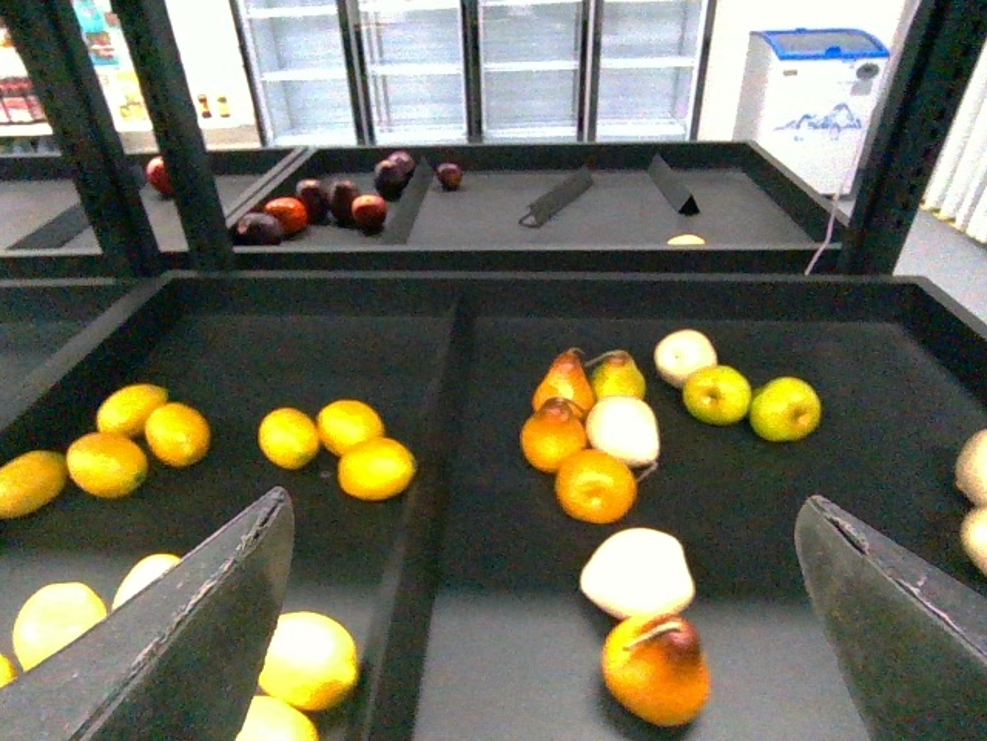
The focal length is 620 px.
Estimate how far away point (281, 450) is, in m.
0.68
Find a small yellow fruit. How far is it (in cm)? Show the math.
Pixel: (33, 479)
Opposite edges: (33, 451), (33, 510)
Span in pixels = 510 − 451 = 59 px
Actual span ≈ 6.6 cm
Distance from the camera = focal length × actual span / span in pixels = 620 × 6.6 / 59 = 69.4 cm
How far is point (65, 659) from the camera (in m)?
0.06
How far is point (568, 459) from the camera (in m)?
0.65
